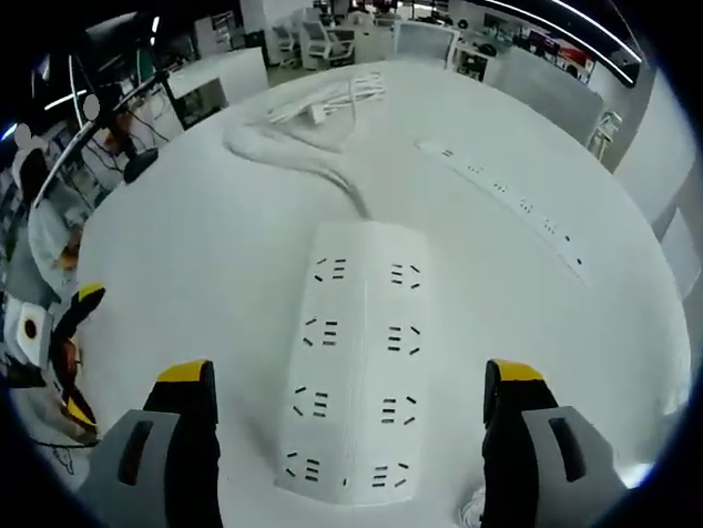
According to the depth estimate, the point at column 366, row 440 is 0.106 metres from the camera.
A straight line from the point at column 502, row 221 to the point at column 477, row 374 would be 0.164 metres long.
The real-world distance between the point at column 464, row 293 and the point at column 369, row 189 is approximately 0.139 metres.
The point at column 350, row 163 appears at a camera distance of 0.259 metres.
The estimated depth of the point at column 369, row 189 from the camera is 0.237 metres.
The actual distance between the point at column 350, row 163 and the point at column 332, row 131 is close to 0.087 metres.
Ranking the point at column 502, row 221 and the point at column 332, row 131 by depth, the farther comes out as the point at column 332, row 131.
